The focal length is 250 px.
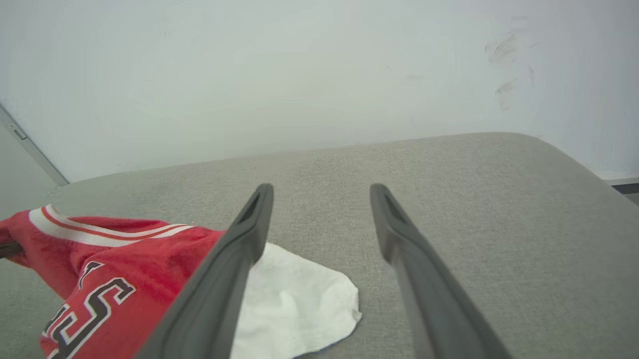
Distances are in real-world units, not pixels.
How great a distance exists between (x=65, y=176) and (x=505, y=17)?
4.489 feet

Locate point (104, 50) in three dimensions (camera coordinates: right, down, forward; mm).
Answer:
(-519, -308, 567)

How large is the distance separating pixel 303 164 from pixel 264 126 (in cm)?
27.1

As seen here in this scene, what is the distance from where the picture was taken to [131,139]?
70.8cm

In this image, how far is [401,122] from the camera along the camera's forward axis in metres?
0.608

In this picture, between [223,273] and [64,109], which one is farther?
[64,109]

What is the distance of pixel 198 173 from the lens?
0.469 meters

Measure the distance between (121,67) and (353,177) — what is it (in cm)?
64.6

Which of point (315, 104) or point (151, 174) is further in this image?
point (315, 104)

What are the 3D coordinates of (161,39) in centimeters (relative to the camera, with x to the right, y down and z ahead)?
(-35.7, -31.5, 54.5)

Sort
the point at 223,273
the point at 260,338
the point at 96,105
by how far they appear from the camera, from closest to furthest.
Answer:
the point at 223,273, the point at 260,338, the point at 96,105

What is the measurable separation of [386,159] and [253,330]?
0.304 metres

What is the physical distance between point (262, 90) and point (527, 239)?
0.565 m

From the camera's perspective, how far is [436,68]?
530 mm

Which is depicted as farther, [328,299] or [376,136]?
[376,136]

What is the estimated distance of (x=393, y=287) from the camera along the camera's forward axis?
0.223 m

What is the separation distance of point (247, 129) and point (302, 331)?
21.63 inches

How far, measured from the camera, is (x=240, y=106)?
2.034ft

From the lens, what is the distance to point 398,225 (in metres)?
0.082

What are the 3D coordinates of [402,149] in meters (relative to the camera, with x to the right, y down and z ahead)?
(0.148, -0.048, 0.428)

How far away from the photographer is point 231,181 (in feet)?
1.370

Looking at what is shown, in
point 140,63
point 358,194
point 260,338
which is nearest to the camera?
point 260,338

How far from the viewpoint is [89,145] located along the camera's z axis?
0.736 meters
